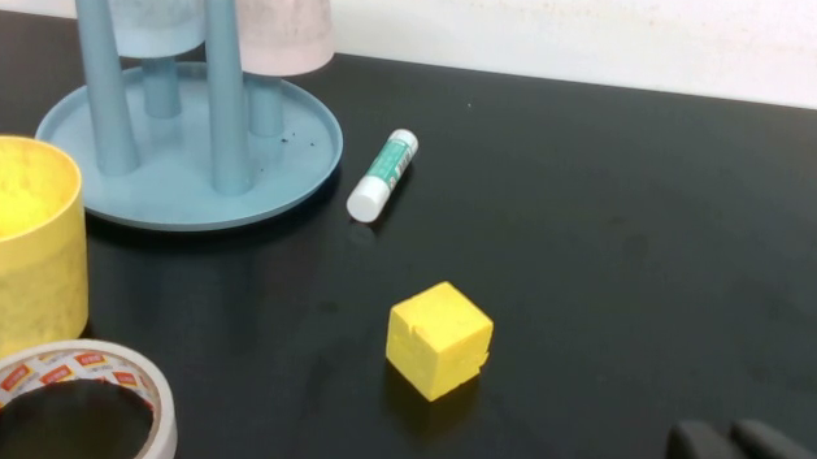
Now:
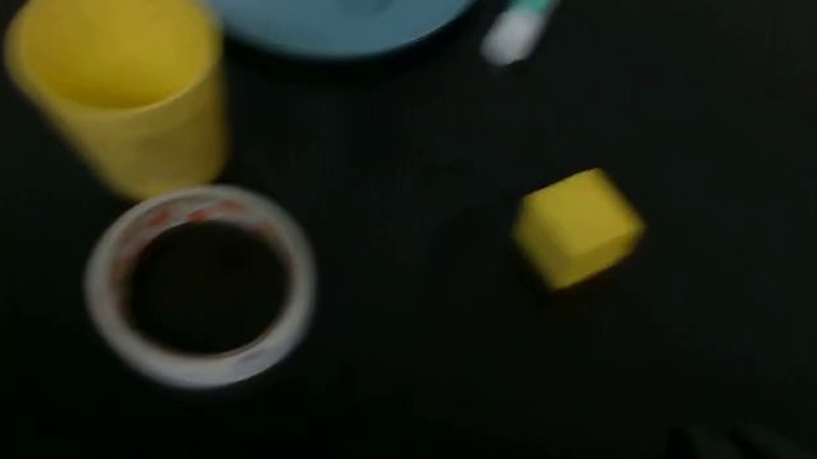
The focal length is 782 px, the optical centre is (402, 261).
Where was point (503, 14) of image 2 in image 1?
[360, 185]
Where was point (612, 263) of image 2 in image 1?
[484, 373]
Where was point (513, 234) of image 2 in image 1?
[385, 358]
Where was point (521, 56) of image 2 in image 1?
[376, 215]
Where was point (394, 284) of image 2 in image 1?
[267, 416]
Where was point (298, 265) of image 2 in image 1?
[160, 400]
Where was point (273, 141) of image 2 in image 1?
[138, 303]
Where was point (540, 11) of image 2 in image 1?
[387, 180]
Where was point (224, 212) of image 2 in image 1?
[83, 366]
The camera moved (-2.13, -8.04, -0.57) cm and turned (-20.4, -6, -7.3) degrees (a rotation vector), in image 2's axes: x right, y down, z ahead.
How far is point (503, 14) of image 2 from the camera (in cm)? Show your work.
Match in image 1: (360, 185)
Lens distortion: small
With the camera's turn undone = (360, 185) rotated by (20.4, 6, 7.3) degrees = (473, -119)
Shift in y = -119 - 14 = -133 px
Pixels from centre = -119 - 261 = -380 px
Depth = (focal length * move down - pixels from centre * move ahead) / shift = (782 * (-8.04) - (-380) * (-0.57)) / (-133) = (-6287.28 - 216.6) / (-133) = -6503.88 / (-133) = 48.9 cm
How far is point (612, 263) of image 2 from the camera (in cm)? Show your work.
Match in image 1: (484, 373)
Lens distortion: small
With the camera's turn undone = (484, 373) rotated by (20.4, 6, 7.3) degrees = (573, 107)
Shift in y = 107 - 263 = -156 px
Pixels from centre = 107 - 261 = -154 px
Depth = (focal length * move down - pixels from centre * move ahead) / shift = (782 * (-8.04) - (-154) * (-0.57)) / (-156) = (-6287.28 - 87.78) / (-156) = -6375.06 / (-156) = 40.9 cm
